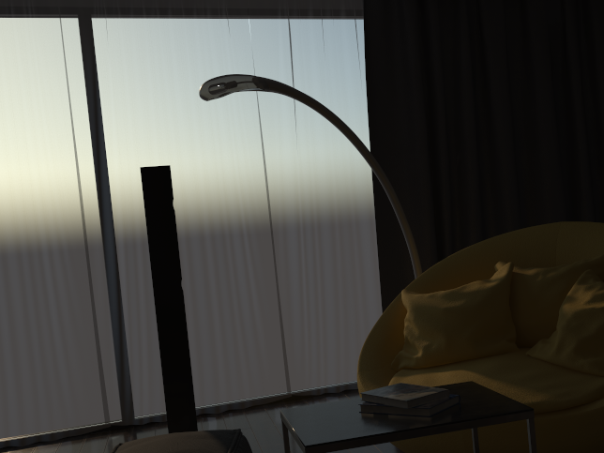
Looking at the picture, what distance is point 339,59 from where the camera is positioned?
5.46 meters

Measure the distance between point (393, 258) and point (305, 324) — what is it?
0.72m

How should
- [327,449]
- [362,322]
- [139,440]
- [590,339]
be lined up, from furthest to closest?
[362,322] > [590,339] > [327,449] > [139,440]

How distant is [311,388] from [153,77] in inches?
85.2

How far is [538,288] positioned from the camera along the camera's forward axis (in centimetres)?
354

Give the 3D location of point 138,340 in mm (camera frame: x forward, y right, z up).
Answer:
(5036, -963, -683)

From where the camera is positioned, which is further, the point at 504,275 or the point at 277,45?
the point at 277,45

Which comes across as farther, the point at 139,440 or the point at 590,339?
the point at 590,339

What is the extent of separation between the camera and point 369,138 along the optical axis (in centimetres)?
504

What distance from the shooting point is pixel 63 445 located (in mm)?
4808

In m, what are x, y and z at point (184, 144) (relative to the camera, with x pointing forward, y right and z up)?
(5.16, -0.70, 0.49)

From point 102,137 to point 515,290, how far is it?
2.66 metres

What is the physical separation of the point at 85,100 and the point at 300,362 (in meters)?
2.03

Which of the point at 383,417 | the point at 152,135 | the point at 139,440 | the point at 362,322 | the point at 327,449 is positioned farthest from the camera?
the point at 362,322

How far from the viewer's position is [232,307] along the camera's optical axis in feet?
17.0

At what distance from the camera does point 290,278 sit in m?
5.31

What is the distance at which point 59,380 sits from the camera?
4.96 meters

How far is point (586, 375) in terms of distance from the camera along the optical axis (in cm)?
306

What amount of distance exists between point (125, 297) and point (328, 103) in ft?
5.78

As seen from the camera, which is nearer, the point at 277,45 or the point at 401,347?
the point at 401,347

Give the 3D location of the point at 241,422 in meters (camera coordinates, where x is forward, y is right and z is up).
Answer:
(4.85, -0.35, -1.14)

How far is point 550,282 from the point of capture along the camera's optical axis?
139 inches

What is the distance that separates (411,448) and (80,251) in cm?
253
